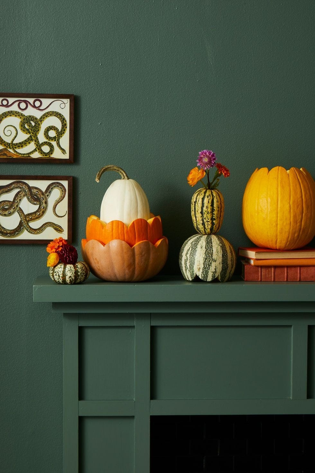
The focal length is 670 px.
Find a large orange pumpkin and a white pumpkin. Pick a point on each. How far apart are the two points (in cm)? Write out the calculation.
Large orange pumpkin: at (124, 259), depth: about 179.7 cm
White pumpkin: at (123, 199), depth: about 184.9 cm
Gap in the image plane: about 16.4 cm
Depth gap = 184.9 - 179.7 = 5.2 cm
Straight-line distance = sqrt(gap in the image plane^2 + depth gap^2) = sqrt(16.4^2 + 5.2^2) = 17.2 cm
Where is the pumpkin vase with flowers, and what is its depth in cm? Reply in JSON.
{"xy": [207, 223], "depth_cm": 185.7}
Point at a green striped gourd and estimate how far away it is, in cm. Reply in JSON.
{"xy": [207, 258], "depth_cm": 181.3}
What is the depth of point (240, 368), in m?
1.857
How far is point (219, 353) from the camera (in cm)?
185.7
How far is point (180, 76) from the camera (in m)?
2.062
